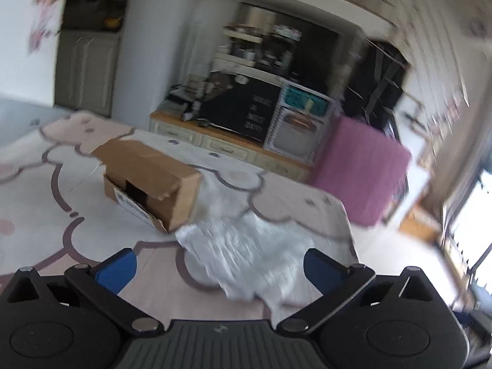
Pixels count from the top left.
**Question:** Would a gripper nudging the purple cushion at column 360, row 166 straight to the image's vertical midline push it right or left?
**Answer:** Left.

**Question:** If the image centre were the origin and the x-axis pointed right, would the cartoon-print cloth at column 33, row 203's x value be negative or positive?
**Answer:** Negative.

